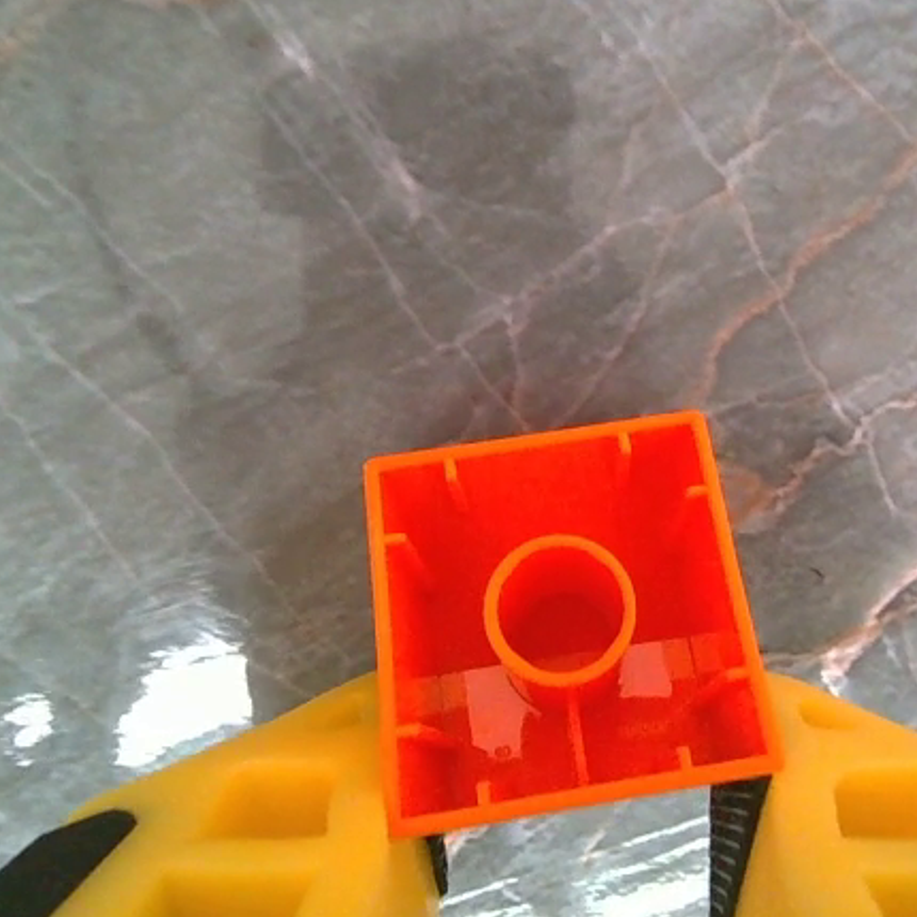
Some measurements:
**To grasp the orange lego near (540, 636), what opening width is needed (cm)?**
roughly 3.1 centimetres

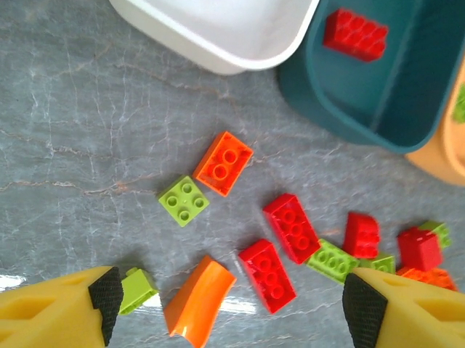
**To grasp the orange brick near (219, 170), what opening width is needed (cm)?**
roughly 3.4 centimetres

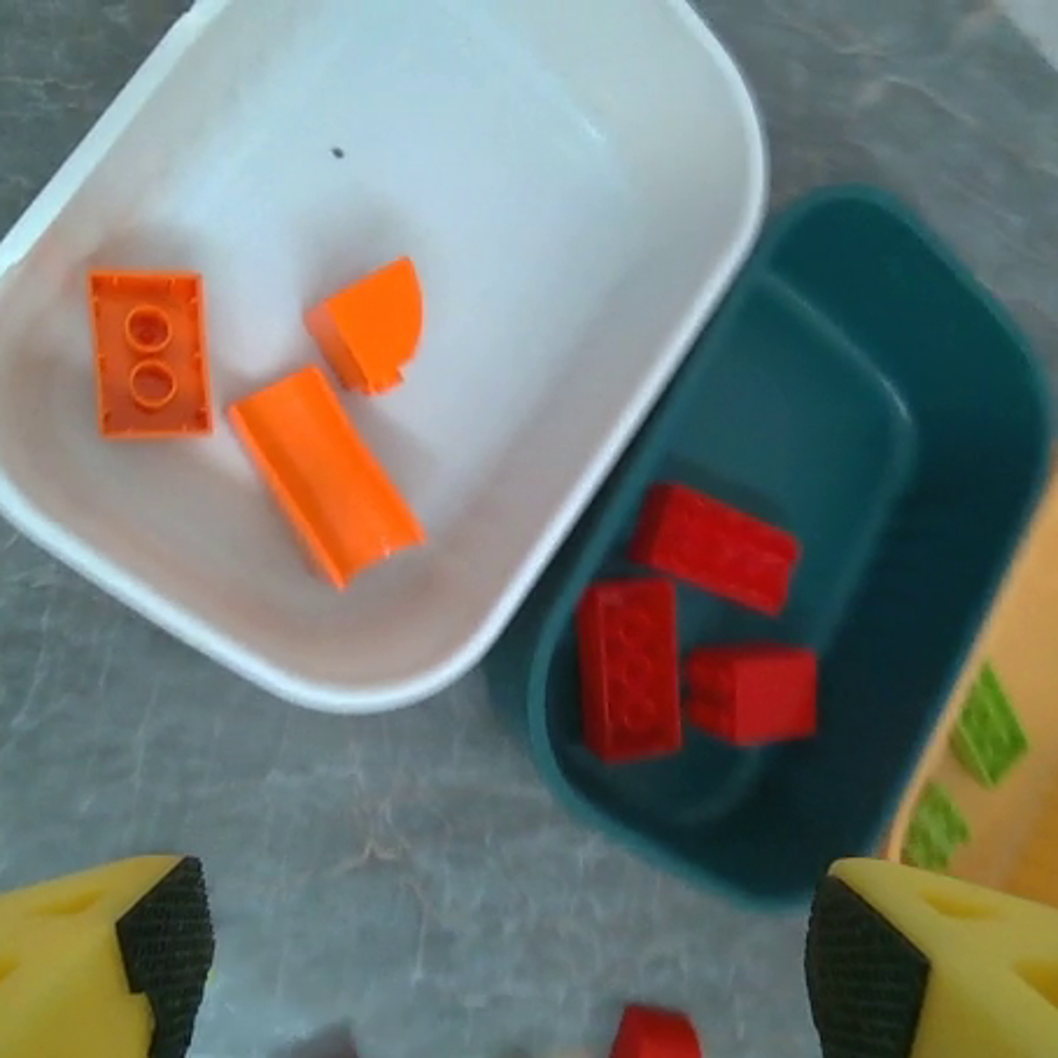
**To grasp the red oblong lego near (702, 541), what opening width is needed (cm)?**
roughly 3.3 centimetres

